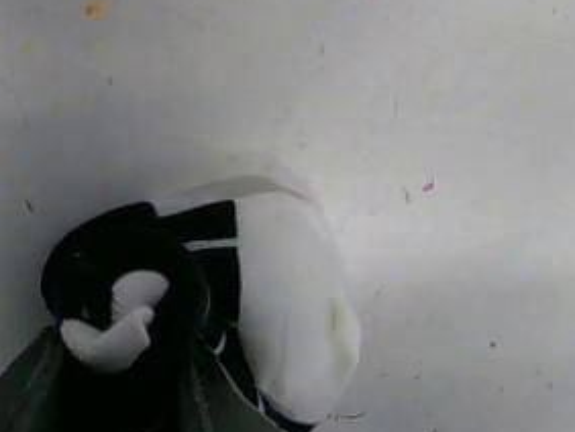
**Less than 6 inches between the lens and pixel <494, 33>? Return a boolean.**
False

**Which is closest to the camera between pixel <349, 115> and pixel <376, 347>?**
Pixel <349, 115>

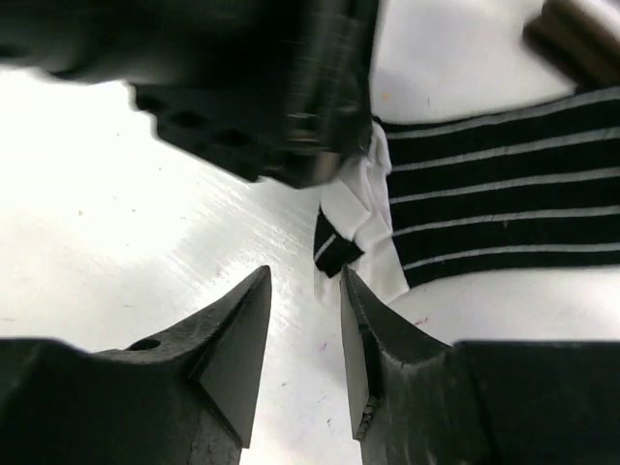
**Less than 1.3 inches between the lens and pixel <395, 432>? Return a boolean.**
False

**Which is closest to the camera between pixel <247, 228> and pixel <211, 139>?**
Pixel <211, 139>

